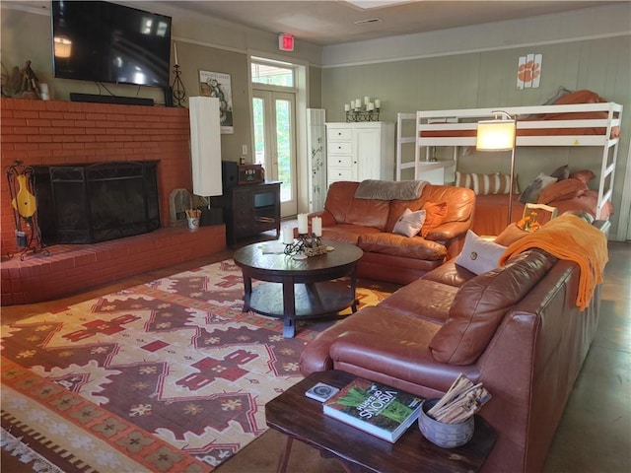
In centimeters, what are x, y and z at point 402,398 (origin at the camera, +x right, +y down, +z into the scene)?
(29, 53, 150)

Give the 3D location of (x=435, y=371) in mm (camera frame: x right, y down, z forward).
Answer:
(418, 473, 1602)

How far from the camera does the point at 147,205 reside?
4.94m

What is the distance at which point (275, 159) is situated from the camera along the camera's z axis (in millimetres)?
7059

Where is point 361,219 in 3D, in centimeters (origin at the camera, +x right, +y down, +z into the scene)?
(47, -18, 466)

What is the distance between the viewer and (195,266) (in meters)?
4.74

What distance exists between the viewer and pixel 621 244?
543 cm

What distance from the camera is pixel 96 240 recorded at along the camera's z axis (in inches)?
174

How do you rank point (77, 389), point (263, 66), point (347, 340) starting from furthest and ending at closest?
point (263, 66) → point (77, 389) → point (347, 340)

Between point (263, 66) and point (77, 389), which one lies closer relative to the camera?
point (77, 389)

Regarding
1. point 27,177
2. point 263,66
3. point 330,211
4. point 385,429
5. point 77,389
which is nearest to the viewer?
point 385,429

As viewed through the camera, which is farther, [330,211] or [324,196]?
[324,196]

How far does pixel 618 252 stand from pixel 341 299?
3583 mm

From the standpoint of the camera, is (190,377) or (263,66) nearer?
(190,377)

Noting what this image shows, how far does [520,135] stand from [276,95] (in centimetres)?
361

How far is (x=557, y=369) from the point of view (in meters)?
1.82

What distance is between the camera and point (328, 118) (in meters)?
7.63

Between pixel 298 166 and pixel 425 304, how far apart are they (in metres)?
5.32

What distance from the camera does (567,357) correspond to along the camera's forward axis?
203 centimetres

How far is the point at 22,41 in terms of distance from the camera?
3973mm

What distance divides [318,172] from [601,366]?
18.0ft

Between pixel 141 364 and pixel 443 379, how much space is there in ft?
6.19

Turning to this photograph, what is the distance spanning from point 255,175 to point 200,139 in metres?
0.89
